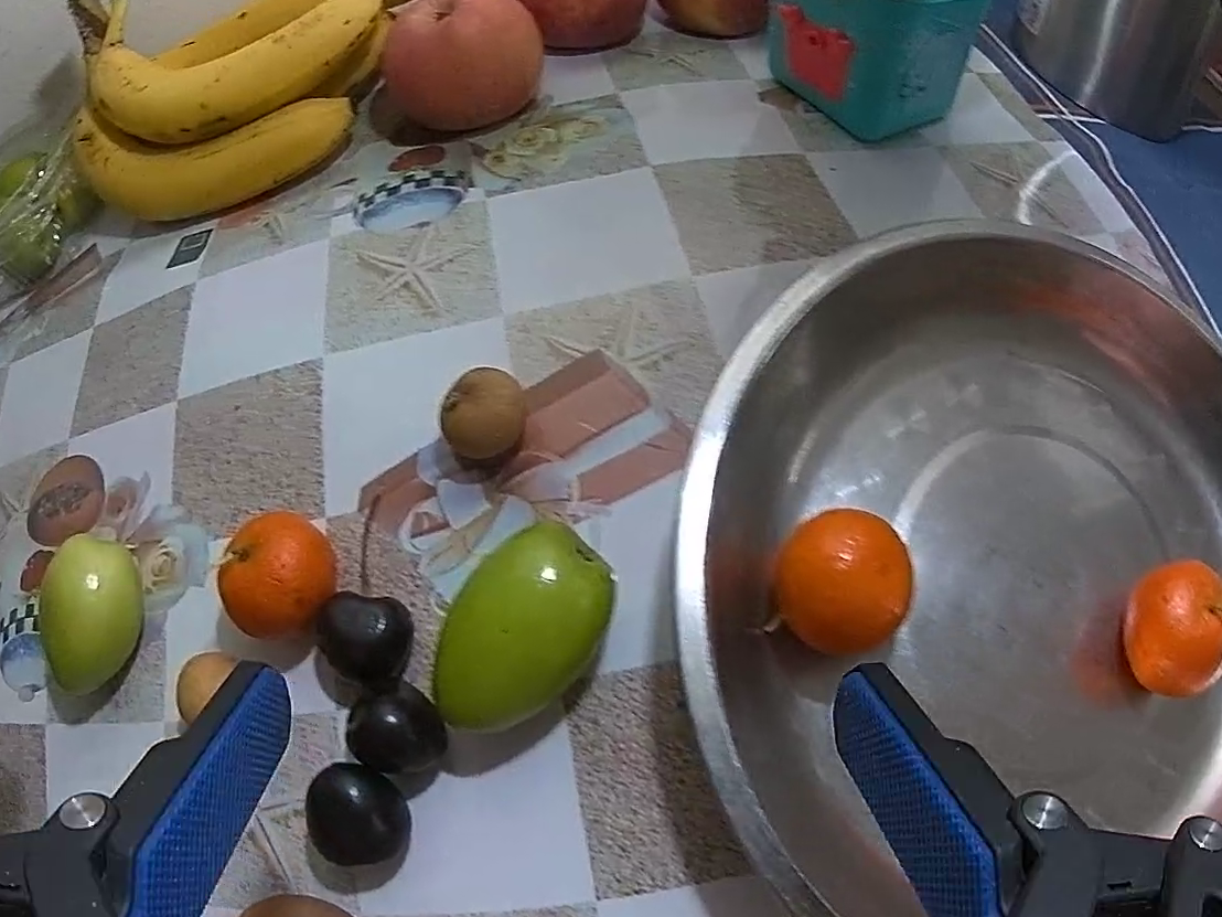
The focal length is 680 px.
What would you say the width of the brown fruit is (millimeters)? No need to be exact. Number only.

25

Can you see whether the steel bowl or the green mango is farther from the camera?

steel bowl

